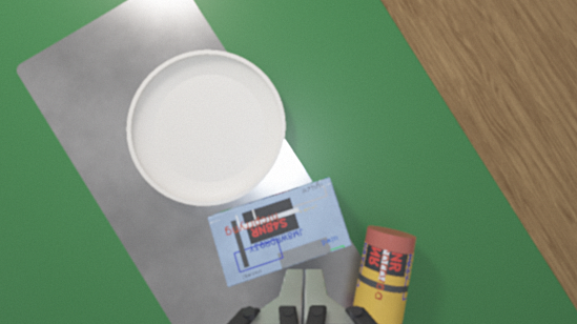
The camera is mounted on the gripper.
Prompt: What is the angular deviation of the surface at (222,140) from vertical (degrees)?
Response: about 90 deg

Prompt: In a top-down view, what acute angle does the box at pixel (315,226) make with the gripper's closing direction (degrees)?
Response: about 18 deg

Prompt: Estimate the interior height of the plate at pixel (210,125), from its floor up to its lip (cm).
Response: about 1.2 centimeters

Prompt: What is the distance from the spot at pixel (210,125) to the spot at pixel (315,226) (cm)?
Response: about 15.9 centimeters

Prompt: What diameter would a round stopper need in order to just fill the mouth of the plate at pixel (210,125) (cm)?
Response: about 15.8 centimeters

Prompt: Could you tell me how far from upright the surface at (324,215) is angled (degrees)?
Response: about 90 deg

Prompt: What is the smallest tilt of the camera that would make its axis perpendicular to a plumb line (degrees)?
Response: about 87 deg

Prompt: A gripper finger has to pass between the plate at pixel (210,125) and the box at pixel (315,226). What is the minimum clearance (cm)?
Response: about 0.7 centimeters

